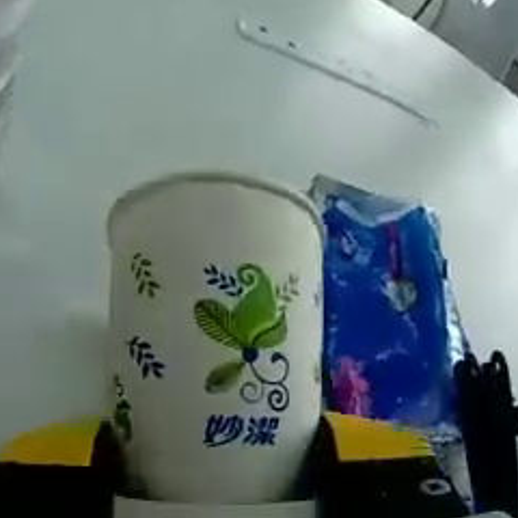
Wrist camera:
Q1. Tell me the width of the paper cup in the real world. Report lengths in cm. Tell me briefly.
A1. Just about 5.2 centimeters.

Q2. Which of these is closer to the viewer: the paper cup or the blue packet? Tell me briefly.
A2. The paper cup.

Q3. Can you estimate how far the paper cup at pixel (214,251) is from the blue packet at pixel (391,331) in cm? Tell me briefly.
A3. 14.6 centimeters or so.

